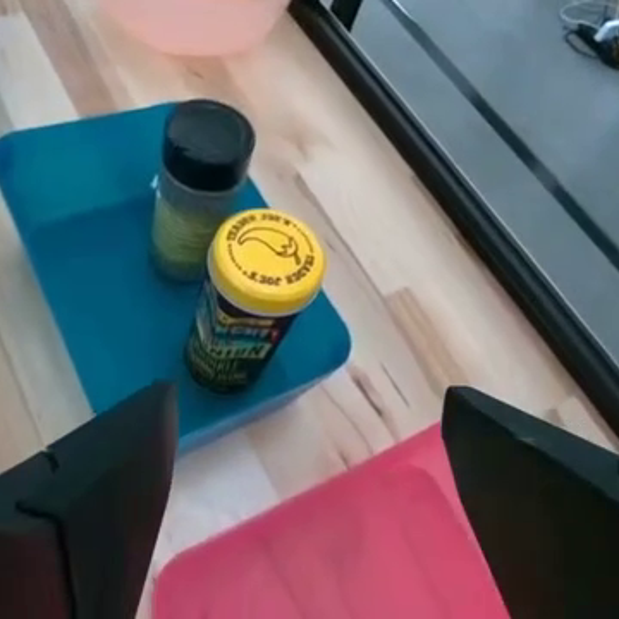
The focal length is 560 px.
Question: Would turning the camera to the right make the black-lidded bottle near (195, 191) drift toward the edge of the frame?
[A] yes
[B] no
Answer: [A] yes

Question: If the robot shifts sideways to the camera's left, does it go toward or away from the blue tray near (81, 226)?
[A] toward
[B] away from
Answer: [A] toward

